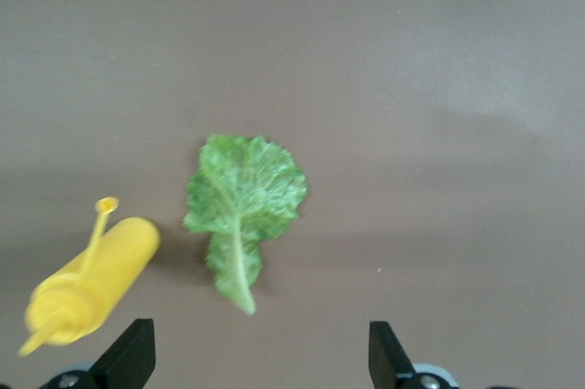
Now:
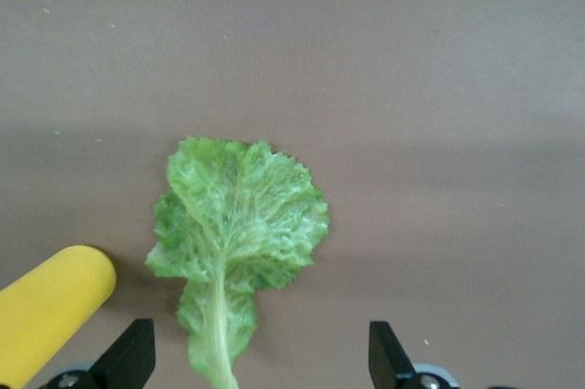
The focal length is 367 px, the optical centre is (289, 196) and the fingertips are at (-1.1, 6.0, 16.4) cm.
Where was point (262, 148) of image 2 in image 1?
[260, 140]
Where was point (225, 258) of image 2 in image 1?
[239, 215]
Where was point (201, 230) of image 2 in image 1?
[221, 198]
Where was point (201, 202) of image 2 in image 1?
[222, 177]
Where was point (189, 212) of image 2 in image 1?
[213, 185]
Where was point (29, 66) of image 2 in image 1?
[98, 94]
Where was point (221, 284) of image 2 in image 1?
[238, 234]
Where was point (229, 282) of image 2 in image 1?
[242, 232]
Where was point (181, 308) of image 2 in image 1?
[209, 254]
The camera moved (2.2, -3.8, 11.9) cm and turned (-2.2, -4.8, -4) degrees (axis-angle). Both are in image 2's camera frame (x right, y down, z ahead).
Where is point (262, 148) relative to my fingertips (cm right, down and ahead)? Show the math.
Same point in image 1: (260, 140)
Lens distortion: small
Corrected for the turn = (260, 140) rotated by (2.2, 4.8, 4) degrees = (295, 125)
Parallax in x = 295 − 262 = 33 px
Pixels from centre = 295 − 289 = 6 px
Depth = (focal length × move right − pixels from centre × move ahead) ÷ parallax = (367 × 2.2 − 6 × 11.9) ÷ 33 = (807.4 − 71.4) ÷ 33 = 736 ÷ 33 = 22.3 cm
Right of the camera = (x − centre x) × depth ÷ focal length = (262 − 289) × 22.3 ÷ 367 = -1.6 cm
Down from the camera = (y − centre y) × depth ÷ focal length = (148 − 196) × 22.3 ÷ 367 = -2.9 cm
From the fingertips = (right, down, depth) − fingertips = (-1.6, -2.9, 22.3) − (-1.1, 6.0, 16.4) = (-0.5, -8.9, 5.9) cm
Is that point where the fingertips would close? no
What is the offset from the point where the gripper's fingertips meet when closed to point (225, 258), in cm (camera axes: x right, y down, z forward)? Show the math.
Same point in image 1: (239, 215)
Lens distortion: small
Corrected for the turn = (239, 215) rotated by (2.2, 4.8, 4) degrees = (269, 198)
Parallax in y = 198 − 258 = -60 px
Pixels from centre = 198 − 196 = 2 px
Depth = (focal length × move down − pixels from centre × move ahead) ÷ parallax = (367 × (-3.8) − 2 × 11.9) ÷ (-60) = (-1394.6 − 23.8) ÷ (-60) = -1418.4 ÷ (-60) = 23.6 cm
Right of the camera = (x − centre x) × depth ÷ focal length = (225 − 289) × 23.6 ÷ 367 = -4.1 cm
Down from the camera = (y − centre y) × depth ÷ focal length = (258 − 196) × 23.6 ÷ 367 = 4.0 cm
From the fingertips = (right, down, depth) − fingertips = (-4.1, 4.0, 23.6) − (-1.1, 6.0, 16.4) = (-3.0, -2.0, 7.2) cm
Is that point where the fingertips would close? no
